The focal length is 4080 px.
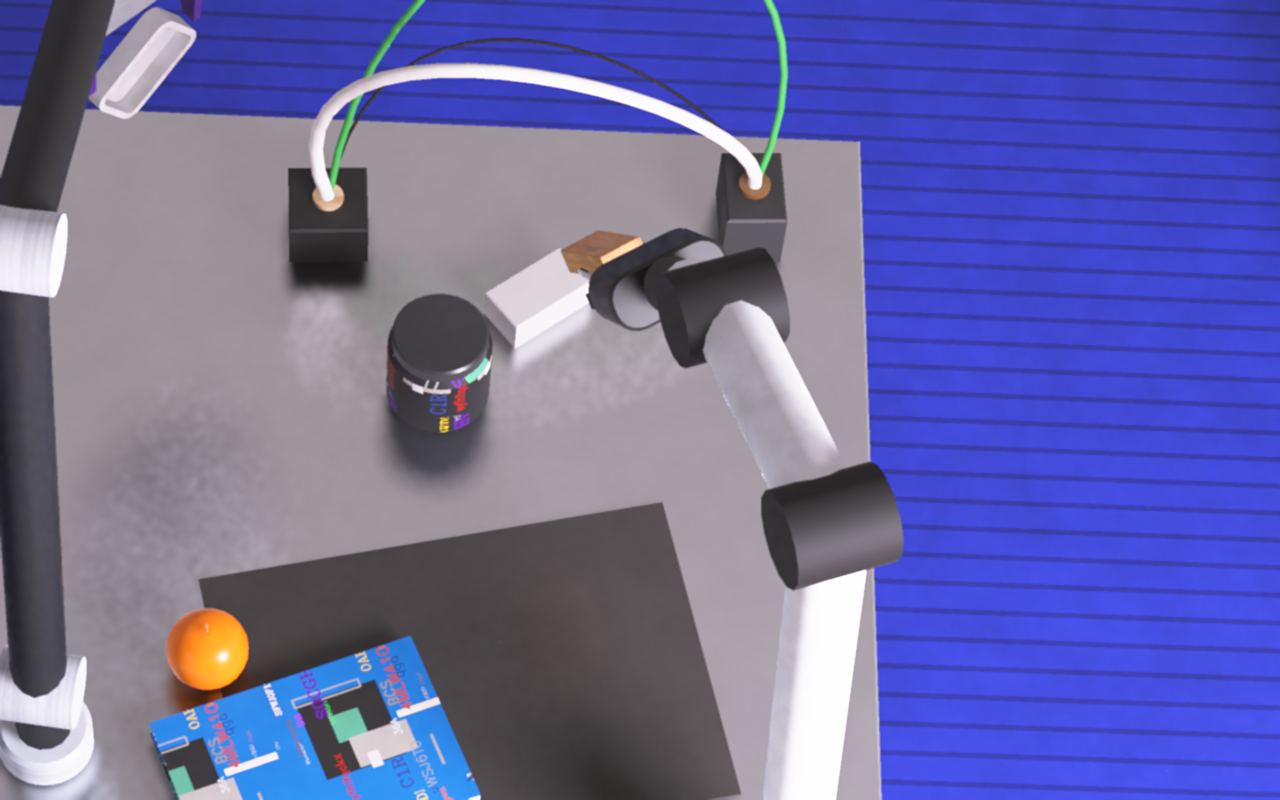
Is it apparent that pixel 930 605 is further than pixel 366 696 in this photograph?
Yes

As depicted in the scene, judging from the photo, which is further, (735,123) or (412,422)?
(735,123)

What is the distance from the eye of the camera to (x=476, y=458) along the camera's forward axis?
349.0cm

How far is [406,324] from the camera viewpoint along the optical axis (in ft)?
11.302

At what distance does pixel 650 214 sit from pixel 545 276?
0.449 feet

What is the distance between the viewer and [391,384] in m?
3.475

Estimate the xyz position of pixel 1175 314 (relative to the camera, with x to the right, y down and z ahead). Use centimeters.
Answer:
(61.2, -9.8, 465.9)

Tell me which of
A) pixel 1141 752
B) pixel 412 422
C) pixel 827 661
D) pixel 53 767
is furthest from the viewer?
pixel 1141 752

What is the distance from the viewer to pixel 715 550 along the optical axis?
3459 millimetres

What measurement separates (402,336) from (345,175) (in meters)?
0.206

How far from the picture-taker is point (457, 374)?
134.94 inches

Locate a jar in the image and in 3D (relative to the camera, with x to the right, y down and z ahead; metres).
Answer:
[439,363], at (-0.169, -0.031, 3.427)

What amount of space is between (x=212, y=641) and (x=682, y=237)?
1.776 feet

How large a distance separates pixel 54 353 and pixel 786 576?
3.099 feet

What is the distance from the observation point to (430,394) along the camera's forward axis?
3.443 m

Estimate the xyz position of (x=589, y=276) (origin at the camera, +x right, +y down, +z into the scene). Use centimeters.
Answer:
(-3.9, -9.6, 318.3)

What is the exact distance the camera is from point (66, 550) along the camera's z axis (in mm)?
3415

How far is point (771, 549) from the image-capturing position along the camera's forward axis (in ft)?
9.283
